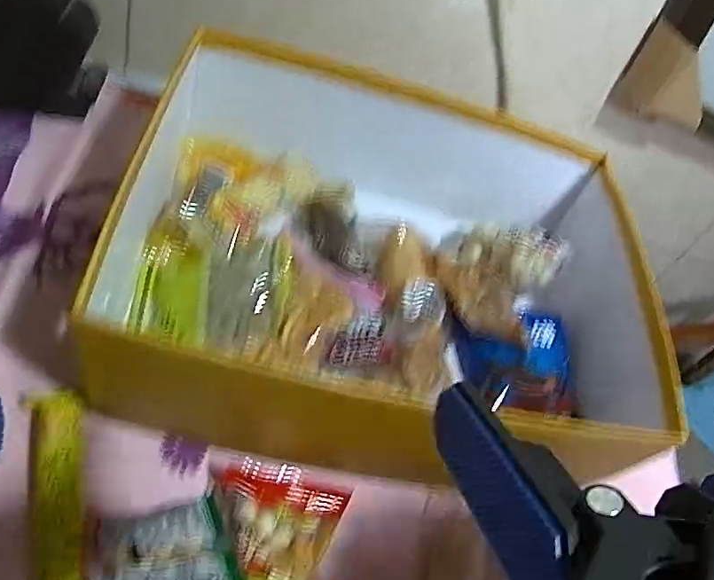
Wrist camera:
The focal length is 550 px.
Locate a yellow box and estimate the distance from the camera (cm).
(305,422), 24.3 cm
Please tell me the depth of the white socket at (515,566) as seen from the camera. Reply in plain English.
I don't see any white socket in this image.
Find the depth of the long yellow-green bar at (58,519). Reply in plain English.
Seen from the camera, the long yellow-green bar at (58,519) lies at a depth of 22.5 cm.
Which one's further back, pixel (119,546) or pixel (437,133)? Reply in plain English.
Measured from the camera, the farther of pixel (119,546) and pixel (437,133) is pixel (437,133).
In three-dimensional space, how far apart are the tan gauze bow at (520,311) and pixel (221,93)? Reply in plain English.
I can't find the tan gauze bow in this picture.
